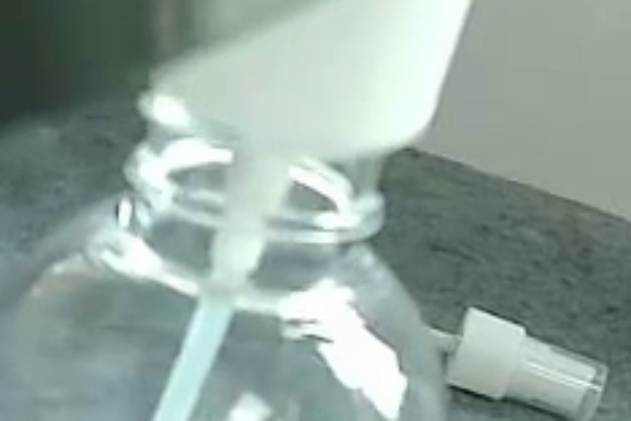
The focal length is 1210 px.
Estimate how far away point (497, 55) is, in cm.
44.7
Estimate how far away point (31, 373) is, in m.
0.104
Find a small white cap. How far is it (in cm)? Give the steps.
Pixel: (500, 362)
Endpoints: (455, 345), (601, 393)
Span in the image = sqrt((601 - 455)^2 + (393 - 345)^2) = 154 px
Actual span: about 4.2 cm
Distance = focal length * actual span / span in the image = 1210 * 4.2 / 154 = 33.0 cm
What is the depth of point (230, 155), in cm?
9.5
